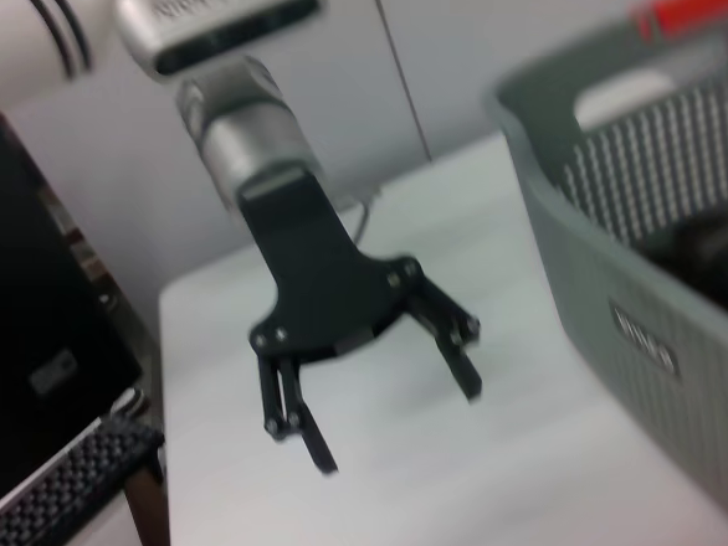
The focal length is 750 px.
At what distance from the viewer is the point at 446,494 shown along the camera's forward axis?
46.3 centimetres

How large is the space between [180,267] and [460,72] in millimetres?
398

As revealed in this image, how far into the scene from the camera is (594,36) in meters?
0.477

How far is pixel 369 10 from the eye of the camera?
782 millimetres

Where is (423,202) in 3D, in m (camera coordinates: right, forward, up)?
(0.061, 0.778, 0.073)

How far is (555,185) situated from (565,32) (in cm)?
39.2

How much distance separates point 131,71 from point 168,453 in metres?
0.405

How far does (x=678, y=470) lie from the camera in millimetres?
417

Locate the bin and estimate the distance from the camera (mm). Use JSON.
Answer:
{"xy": [668, 287], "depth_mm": 319}

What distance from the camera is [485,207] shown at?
727 mm

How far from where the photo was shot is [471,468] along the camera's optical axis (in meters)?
0.472

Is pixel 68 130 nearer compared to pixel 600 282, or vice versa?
pixel 600 282

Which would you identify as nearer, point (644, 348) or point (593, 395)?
point (644, 348)

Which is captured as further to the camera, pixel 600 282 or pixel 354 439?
pixel 354 439

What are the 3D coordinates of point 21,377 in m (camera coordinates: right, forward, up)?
(-0.350, 0.784, -0.108)

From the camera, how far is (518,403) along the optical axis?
19.75 inches

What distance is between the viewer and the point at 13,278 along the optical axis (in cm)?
74.6

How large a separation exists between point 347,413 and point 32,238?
39.4cm
